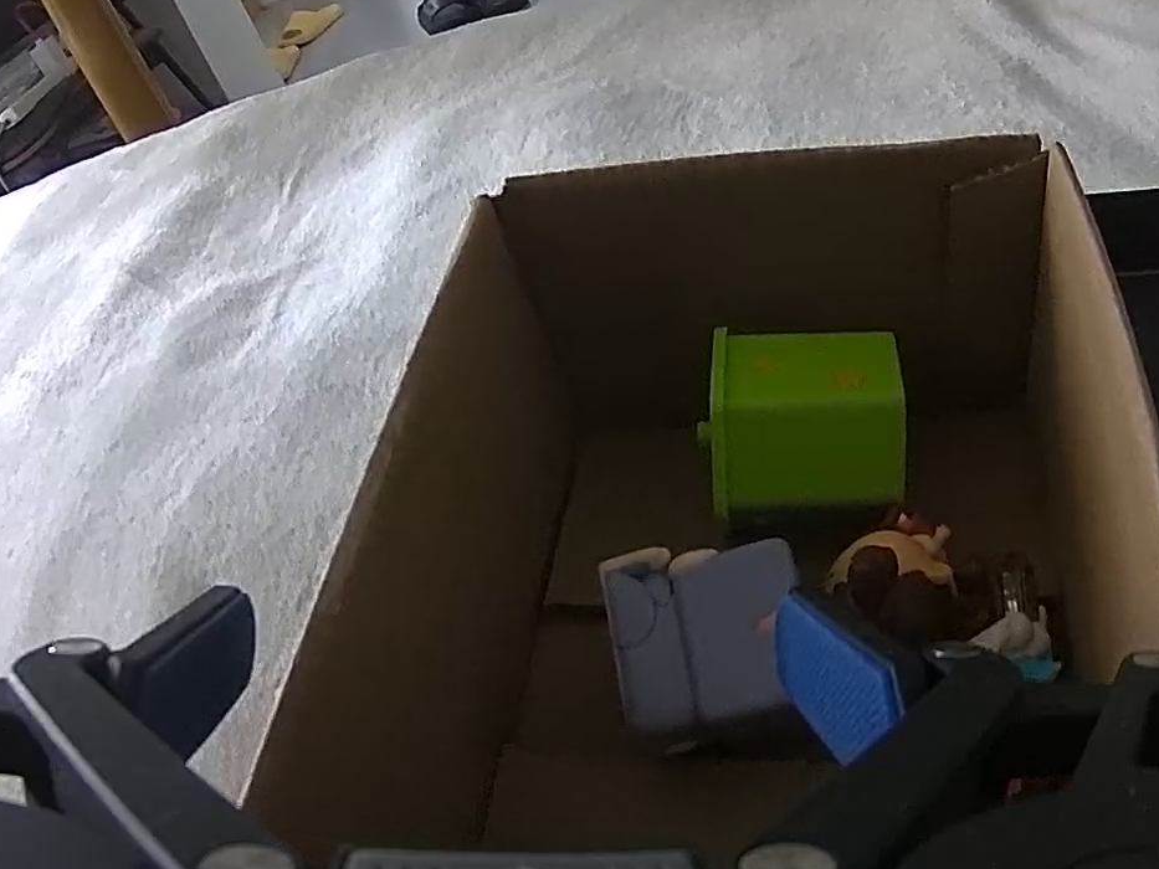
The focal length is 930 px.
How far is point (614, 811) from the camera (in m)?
0.190
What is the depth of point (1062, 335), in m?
0.179
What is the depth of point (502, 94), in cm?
54.1
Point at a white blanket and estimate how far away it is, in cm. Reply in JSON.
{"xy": [104, 394], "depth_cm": 43.3}
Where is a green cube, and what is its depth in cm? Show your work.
Location: (809, 416)
Endpoints: (802, 334), (802, 508)
Apparent size = 508 - 334 = 174 px
Real size ≈ 4.1 cm
Depth = focal length · real size / apparent size = 930 · 4.1 / 174 = 21.9 cm
